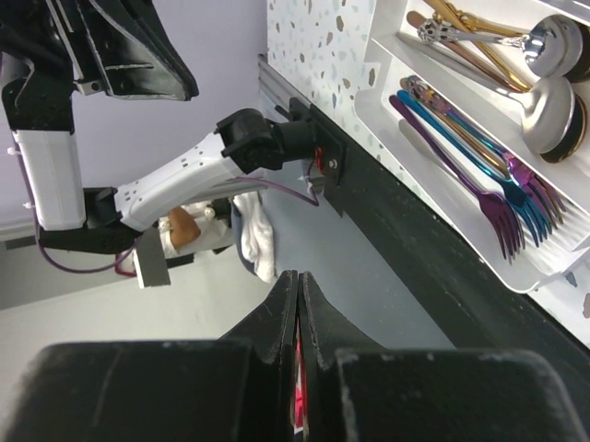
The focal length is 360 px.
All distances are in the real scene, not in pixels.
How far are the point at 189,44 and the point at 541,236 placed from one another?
2.224 ft

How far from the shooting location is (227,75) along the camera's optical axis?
753 millimetres

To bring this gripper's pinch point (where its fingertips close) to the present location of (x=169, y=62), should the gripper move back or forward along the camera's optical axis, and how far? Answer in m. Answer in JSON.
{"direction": "forward", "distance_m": 0.103}

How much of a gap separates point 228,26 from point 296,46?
0.187 m

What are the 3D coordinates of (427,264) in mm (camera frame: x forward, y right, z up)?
(399, 138, -42)

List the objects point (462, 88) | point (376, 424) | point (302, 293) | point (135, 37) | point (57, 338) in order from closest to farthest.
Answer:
1. point (376, 424)
2. point (302, 293)
3. point (135, 37)
4. point (462, 88)
5. point (57, 338)

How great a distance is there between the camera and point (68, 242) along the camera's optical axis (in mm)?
507

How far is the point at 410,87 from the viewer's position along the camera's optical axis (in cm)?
35.5

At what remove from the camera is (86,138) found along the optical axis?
0.719 m

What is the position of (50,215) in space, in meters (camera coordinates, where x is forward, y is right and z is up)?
(0.464, -0.326, 0.015)

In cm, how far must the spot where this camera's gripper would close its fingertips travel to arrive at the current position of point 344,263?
46.4

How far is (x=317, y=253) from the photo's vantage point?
71.6 cm

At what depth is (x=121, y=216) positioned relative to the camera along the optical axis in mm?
524

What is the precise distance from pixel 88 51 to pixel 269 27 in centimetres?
48.4

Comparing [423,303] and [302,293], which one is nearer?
[302,293]

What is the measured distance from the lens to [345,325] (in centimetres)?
9.0

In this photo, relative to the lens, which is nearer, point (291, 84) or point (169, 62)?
point (169, 62)

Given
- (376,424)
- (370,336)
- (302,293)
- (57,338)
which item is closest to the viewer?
(376,424)

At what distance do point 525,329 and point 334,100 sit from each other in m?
0.373

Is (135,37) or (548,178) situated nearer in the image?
(548,178)

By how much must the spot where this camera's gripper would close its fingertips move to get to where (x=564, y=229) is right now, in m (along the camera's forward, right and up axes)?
(0.092, 0.178, 0.016)

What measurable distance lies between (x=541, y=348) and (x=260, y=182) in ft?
2.247

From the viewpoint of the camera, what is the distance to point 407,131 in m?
0.377

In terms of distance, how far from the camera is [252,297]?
293.4 cm

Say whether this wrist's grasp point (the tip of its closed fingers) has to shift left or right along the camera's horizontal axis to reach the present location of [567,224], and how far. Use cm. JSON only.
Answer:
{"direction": "right", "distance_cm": 17.8}

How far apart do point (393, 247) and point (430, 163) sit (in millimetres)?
135

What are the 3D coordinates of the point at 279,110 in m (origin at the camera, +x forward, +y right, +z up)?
(0.627, -0.039, 0.202)
